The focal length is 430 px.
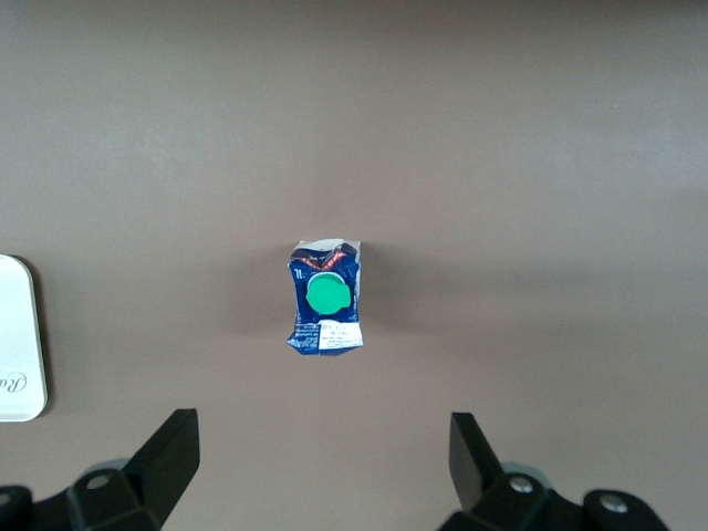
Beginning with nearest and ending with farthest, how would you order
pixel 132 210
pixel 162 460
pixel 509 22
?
1. pixel 162 460
2. pixel 509 22
3. pixel 132 210

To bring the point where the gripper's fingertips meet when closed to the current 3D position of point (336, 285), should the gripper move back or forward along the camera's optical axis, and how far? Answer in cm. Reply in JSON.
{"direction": "forward", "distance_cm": 17.3}

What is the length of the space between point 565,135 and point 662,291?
9.34 inches

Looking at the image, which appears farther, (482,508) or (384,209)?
(384,209)

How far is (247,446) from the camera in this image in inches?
22.64

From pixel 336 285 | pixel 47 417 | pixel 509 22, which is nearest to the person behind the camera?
pixel 336 285

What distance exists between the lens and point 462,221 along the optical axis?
52.7 cm

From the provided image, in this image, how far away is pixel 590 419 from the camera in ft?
1.872

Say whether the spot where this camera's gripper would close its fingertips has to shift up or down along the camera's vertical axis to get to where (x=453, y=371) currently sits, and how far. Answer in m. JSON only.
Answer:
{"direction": "down", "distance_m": 0.076}

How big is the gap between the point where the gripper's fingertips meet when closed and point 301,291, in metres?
0.189

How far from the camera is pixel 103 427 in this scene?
0.569 m

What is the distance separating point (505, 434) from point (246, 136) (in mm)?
509

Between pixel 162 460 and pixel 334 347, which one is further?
pixel 334 347

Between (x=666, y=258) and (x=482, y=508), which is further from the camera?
(x=666, y=258)

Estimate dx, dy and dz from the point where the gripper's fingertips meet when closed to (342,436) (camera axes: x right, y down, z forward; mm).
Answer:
(-9, 167, 410)

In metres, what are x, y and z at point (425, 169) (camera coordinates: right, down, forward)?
(0.083, -0.118, 0.516)

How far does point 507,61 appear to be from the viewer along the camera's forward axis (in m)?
0.496

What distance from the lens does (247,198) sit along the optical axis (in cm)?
52.1

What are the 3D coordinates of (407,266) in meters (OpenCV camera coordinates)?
(0.063, -0.001, 0.536)

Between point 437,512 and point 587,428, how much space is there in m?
0.236

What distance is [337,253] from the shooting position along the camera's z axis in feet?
1.227

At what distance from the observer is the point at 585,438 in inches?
22.65

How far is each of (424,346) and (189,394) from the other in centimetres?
31.4

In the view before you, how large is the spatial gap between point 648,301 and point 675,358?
0.294 feet

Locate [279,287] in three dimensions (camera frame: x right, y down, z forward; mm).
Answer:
(-97, 25, 539)

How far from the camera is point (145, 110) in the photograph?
0.503 metres

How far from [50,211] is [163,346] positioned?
0.215m
